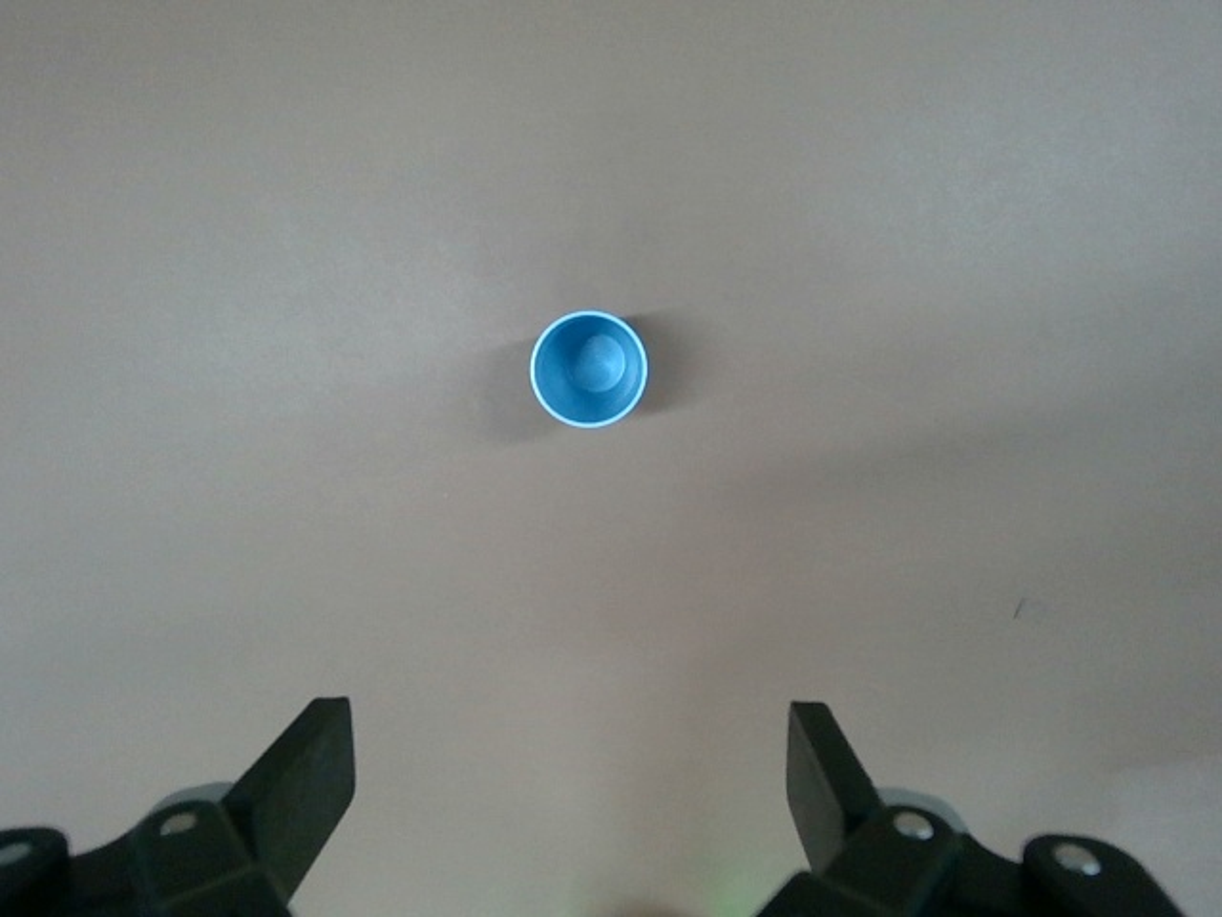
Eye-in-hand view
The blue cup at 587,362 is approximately 8.5 cm in width.
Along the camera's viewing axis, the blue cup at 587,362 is 57.9 cm out.
